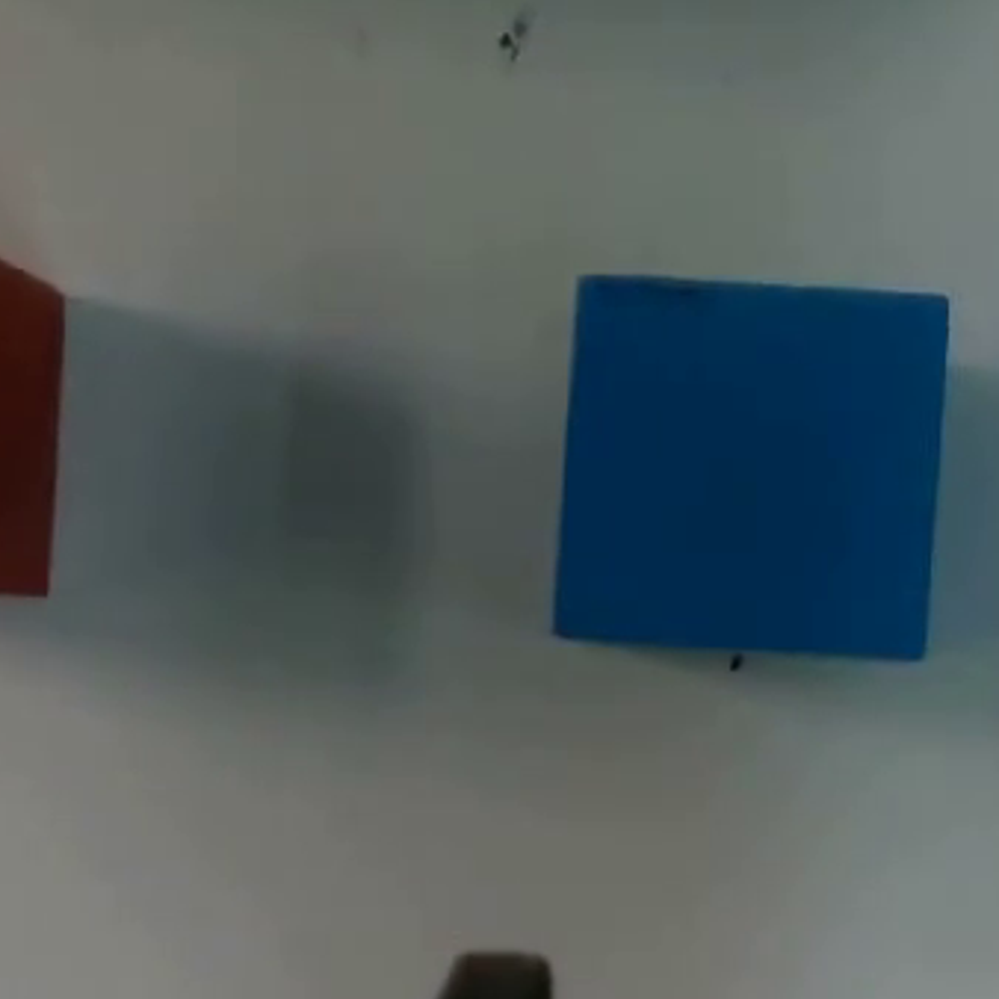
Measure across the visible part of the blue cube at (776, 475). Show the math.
Actual span ≈ 4.9 cm
Edges: (566, 460), (937, 487)
Apparent span = sqrt((937 - 566)^2 + (487 - 460)^2) = 372 px
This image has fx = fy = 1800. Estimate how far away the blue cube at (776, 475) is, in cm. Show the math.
Depth = focal length * actual span / apparent span = 1800 * 4.9 / 372 = 23.7 cm
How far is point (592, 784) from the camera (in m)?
0.291
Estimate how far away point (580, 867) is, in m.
0.290
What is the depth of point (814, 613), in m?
0.238
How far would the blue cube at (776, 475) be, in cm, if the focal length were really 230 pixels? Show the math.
Depth = focal length * actual span / apparent span = 230 * 4.9 / 372 = 3.0 cm
